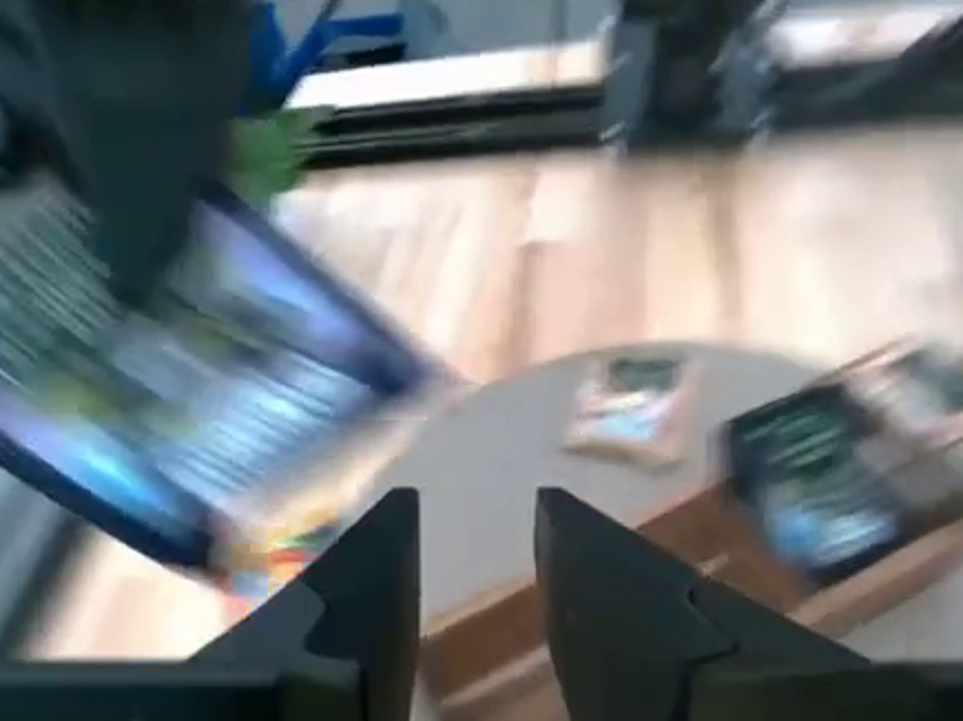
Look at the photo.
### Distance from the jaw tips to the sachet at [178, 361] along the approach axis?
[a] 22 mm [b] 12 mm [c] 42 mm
a

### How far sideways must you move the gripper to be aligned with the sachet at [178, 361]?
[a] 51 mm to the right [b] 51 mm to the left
b

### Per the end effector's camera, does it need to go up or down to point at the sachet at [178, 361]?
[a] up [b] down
a

